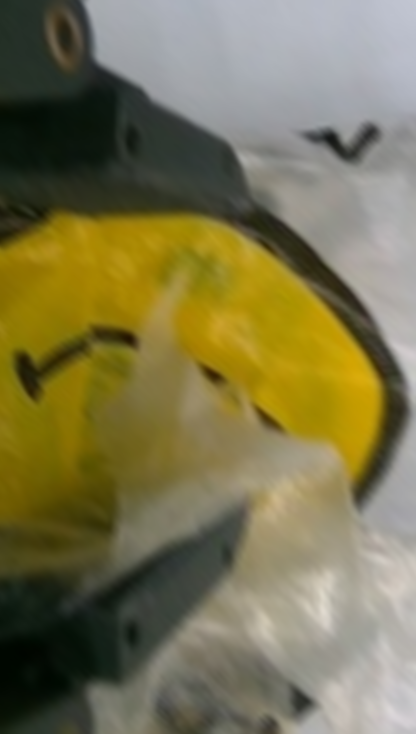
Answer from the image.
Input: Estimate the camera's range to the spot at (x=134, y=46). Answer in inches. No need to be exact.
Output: 5 inches
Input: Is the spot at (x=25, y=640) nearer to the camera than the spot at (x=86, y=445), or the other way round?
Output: the spot at (x=25, y=640)
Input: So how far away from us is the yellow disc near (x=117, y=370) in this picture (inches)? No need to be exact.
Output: 4 inches
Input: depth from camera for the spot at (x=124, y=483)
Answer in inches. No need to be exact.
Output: 4 inches
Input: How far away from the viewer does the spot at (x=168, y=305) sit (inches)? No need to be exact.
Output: 4 inches
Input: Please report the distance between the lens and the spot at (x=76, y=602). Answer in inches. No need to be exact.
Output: 3 inches
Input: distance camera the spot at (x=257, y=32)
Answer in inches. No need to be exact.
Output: 6 inches
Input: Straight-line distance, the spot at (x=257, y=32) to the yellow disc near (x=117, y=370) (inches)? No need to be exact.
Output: 3 inches
